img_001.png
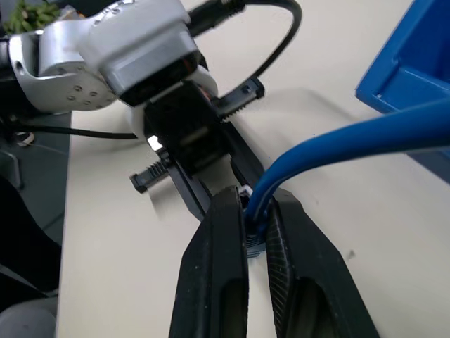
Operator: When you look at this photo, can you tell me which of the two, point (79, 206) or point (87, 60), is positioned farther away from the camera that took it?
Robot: point (79, 206)
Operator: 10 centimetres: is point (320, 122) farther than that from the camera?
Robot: yes
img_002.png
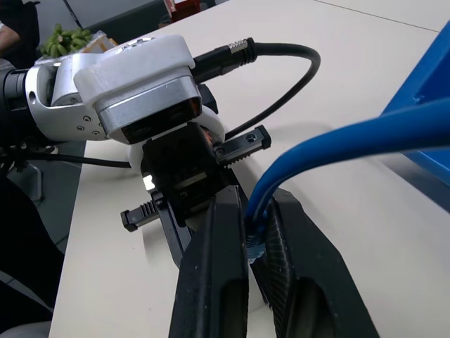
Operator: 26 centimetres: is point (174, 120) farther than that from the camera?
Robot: no
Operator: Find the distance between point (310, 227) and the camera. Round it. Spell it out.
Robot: seven centimetres
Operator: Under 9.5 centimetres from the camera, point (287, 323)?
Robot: yes
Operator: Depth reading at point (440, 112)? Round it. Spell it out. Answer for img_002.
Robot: four centimetres
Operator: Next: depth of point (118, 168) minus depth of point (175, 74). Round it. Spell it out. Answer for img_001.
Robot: twelve centimetres
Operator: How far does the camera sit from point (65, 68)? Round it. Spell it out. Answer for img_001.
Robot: nineteen centimetres
